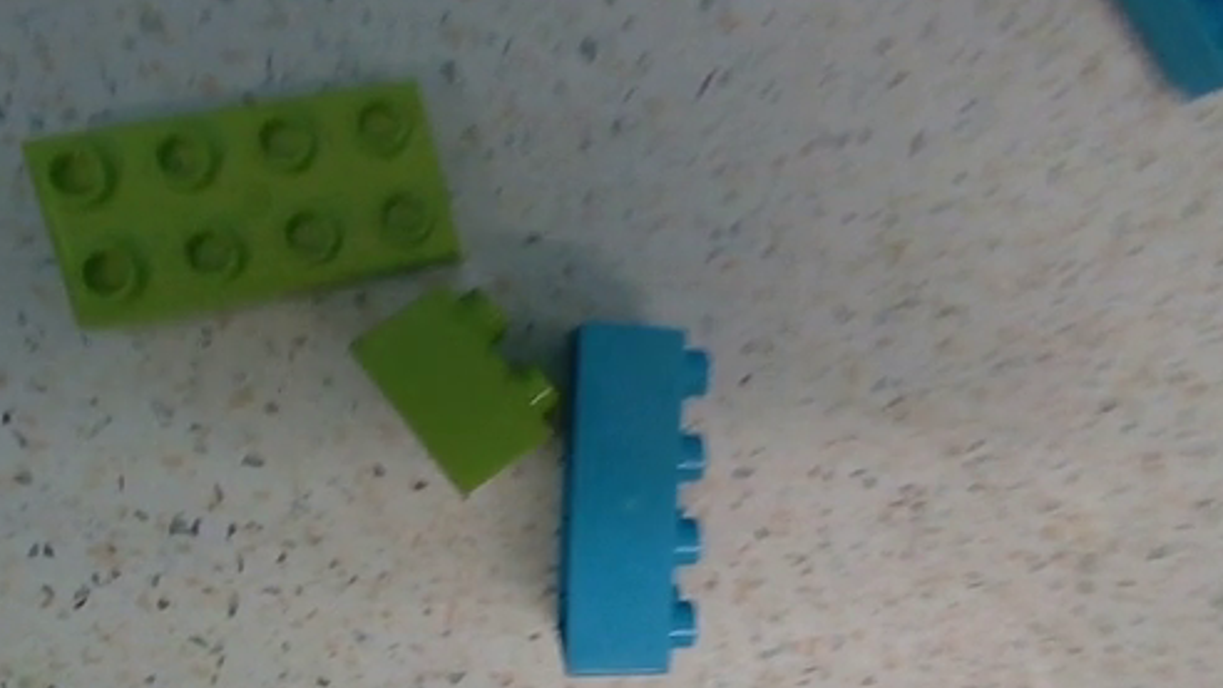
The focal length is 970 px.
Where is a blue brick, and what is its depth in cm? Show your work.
Pixel: (637, 373)
Edge pixels: (624, 672), (643, 327)
Size in the image = √((643 - 624)² + (672 - 327)²) = 346 px
True size ≈ 6.2 cm
Distance from the camera = focal length · true size / size in the image = 970 · 6.2 / 346 = 17.4 cm
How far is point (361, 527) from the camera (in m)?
0.191
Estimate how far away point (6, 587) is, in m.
0.177
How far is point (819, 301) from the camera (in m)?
0.211
